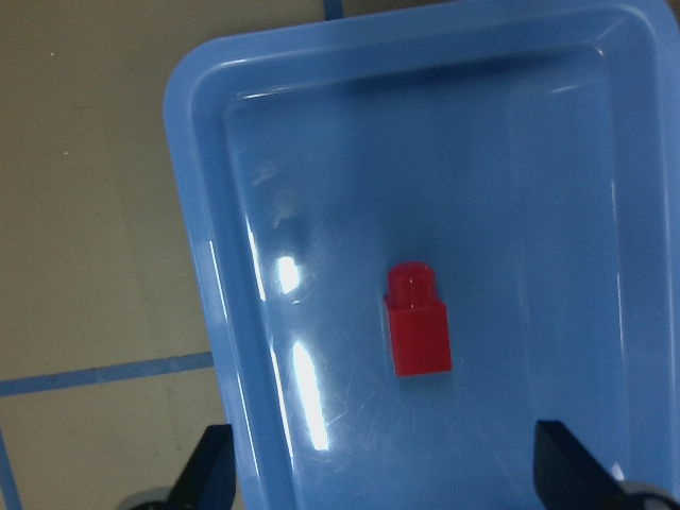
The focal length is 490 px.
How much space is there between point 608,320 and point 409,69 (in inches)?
7.39

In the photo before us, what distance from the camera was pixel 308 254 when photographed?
282 mm

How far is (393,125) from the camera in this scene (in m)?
0.271

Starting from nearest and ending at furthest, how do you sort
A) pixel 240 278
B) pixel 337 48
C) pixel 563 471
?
1. pixel 563 471
2. pixel 337 48
3. pixel 240 278

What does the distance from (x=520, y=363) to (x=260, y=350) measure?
15.6 centimetres

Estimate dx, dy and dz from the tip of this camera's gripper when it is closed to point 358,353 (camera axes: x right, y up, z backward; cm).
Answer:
(-0.3, 0.0, -13.4)

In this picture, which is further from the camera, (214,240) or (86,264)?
(86,264)

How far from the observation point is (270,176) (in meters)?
0.273

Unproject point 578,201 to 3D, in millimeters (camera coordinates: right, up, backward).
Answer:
(135, 32, -282)

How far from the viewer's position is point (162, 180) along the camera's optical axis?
0.891ft

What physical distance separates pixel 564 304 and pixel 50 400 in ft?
1.020

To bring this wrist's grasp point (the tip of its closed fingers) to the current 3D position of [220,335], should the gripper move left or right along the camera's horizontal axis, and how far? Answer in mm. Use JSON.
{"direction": "left", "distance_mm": 77}

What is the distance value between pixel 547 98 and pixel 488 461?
22.1cm

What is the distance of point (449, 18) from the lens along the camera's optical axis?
0.238m

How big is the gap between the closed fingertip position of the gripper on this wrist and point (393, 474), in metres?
0.169

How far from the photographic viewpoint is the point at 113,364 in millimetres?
290

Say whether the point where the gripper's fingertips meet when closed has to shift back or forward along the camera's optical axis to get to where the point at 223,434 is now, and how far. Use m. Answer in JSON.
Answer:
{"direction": "back", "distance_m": 0.022}

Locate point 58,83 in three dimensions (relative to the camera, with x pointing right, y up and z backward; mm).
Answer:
(-151, 92, -261)

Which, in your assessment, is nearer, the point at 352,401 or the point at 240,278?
the point at 240,278

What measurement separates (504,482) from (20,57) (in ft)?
1.221

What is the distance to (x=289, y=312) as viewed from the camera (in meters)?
0.288

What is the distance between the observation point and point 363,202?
0.278 m

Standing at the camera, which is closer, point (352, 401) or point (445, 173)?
point (445, 173)

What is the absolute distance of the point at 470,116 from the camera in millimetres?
272

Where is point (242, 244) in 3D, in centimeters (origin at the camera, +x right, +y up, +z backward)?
(-5.6, 0.7, -27.6)

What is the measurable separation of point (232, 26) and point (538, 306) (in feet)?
0.765

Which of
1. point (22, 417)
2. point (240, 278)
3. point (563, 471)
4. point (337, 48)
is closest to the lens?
point (563, 471)
